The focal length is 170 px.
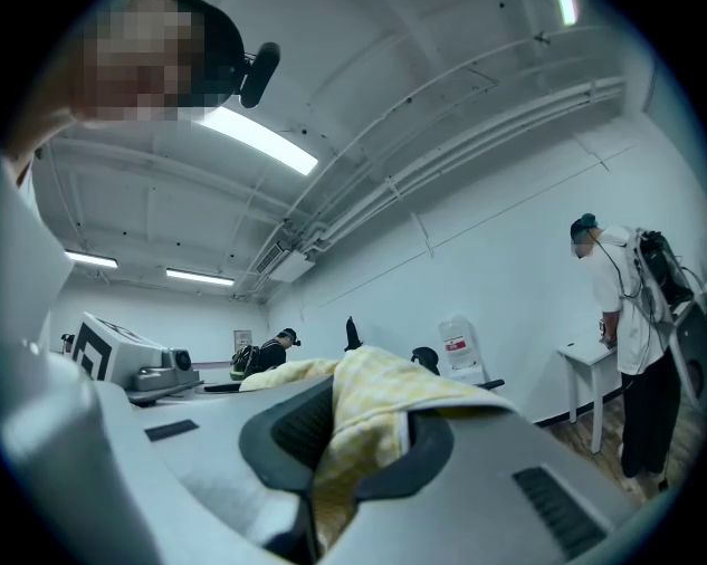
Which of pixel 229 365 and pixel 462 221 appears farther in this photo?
pixel 229 365

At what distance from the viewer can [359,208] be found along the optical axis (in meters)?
1.740

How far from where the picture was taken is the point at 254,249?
282.1cm

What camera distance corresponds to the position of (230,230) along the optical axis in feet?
7.532

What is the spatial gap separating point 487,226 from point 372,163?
1432mm

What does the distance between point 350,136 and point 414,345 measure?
250.2 cm

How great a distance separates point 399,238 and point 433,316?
1012 mm

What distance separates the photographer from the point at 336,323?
2444mm

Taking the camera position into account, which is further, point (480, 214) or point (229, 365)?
point (229, 365)

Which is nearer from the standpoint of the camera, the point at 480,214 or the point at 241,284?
the point at 480,214

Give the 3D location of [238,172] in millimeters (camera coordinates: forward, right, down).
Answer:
(1630, -1418, -1368)

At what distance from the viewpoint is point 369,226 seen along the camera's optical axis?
2.344 meters

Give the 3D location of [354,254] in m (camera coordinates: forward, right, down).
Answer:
(2.446, 0.016, -0.419)

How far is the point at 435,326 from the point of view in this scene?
1.544 metres

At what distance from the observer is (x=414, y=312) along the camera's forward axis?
1.714 metres

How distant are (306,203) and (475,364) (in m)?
2.820

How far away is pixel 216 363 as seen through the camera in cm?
268.2
